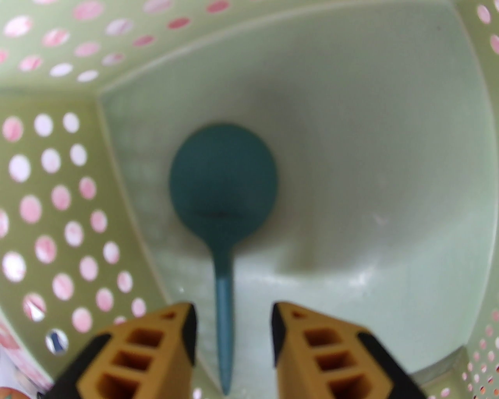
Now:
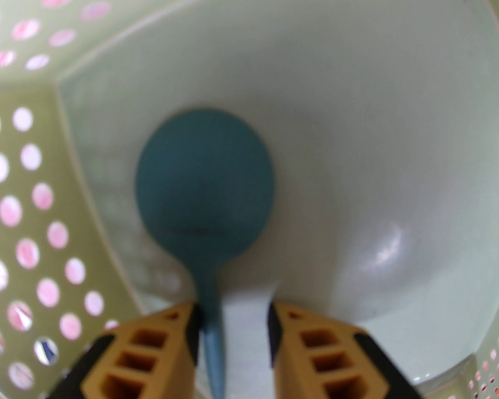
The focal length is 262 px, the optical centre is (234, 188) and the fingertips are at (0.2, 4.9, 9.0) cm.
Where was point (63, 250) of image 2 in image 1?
[102, 234]
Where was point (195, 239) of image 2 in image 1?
[217, 223]
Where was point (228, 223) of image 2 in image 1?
[243, 211]
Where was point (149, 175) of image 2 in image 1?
[181, 174]
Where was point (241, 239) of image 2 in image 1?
[253, 224]
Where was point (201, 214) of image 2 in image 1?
[222, 204]
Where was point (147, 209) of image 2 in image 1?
[178, 198]
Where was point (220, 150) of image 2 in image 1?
[237, 155]
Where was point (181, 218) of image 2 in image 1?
[206, 207]
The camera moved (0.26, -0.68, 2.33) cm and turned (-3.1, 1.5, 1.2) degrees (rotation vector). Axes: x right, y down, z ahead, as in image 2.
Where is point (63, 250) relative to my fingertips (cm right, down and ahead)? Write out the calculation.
Same point in image 1: (102, 234)
Lens distortion: too large to triangulate
Estimated depth ≈ 7.5 cm
Right of the camera ≈ -6.0 cm
Down from the camera ≈ 2.2 cm
Offset = (right, down, depth) − fingertips = (-6.0, 2.2, 7.5) − (0.2, 4.9, 9.0) = (-6.2, -2.7, -1.5) cm
Between the fingers? no
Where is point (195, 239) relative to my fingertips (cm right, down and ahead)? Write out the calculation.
Same point in image 1: (217, 223)
Lens distortion: small
Corrected for the turn = (217, 223) rotated by (3.1, -1.5, -1.2) degrees = (211, 209)
Disparity in y = 209 − 239 = -30 px
Pixels from centre = 209 − 188 = 21 px
Depth = (focal length × move down − pixels from centre × move ahead) / disparity = (262 × (-0.68) − 21 × 2.33) / (-30) = (-178.16 − 48.93) / (-30) = -227.09 / (-30) = 7.6 cm
Right of the camera = (x − centre x) × depth / focal length = (195 − 234) × 7.6 / 262 = -1.1 cm
Down from the camera = (y − centre y) × depth / focal length = (239 − 188) × 7.6 / 262 = 1.5 cm
Offset = (right, down, depth) − fingertips = (-1.1, 1.5, 7.6) − (0.2, 4.9, 9.0) = (-1.3, -3.4, -1.4) cm
Between the fingers? no
